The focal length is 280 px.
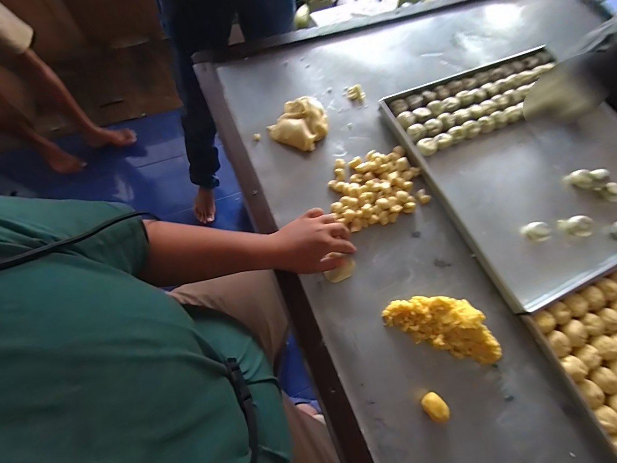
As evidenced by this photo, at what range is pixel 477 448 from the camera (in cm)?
42.5

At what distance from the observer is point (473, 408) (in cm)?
44.5

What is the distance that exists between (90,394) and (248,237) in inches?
11.50

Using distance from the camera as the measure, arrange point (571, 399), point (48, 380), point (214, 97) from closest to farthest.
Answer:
point (48, 380)
point (571, 399)
point (214, 97)

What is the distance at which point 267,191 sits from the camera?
0.56 meters

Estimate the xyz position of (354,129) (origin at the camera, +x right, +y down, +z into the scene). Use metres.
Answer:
(0.102, -0.228, 0.632)

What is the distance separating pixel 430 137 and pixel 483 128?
5.10 inches

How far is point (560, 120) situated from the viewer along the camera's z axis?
2.144 feet

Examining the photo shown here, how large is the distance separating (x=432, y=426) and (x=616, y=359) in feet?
1.10

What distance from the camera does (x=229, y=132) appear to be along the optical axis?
635 millimetres

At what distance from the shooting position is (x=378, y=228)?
1.796ft

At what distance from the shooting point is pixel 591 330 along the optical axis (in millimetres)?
482

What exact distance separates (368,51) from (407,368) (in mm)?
720

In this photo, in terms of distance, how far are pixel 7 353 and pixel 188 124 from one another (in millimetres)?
968

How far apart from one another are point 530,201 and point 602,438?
0.41 meters

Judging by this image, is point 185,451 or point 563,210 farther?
point 563,210

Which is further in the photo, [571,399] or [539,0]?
[539,0]

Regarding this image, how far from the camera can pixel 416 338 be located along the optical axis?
1.566 ft

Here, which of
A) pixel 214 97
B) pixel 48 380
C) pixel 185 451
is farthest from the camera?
pixel 214 97

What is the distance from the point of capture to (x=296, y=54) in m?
0.70

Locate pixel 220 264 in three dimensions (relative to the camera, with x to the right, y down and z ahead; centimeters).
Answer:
(-13.4, 4.9, 42.7)

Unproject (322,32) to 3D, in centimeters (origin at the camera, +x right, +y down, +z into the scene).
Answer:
(3.7, -51.3, 72.3)

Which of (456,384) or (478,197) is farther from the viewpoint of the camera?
(478,197)
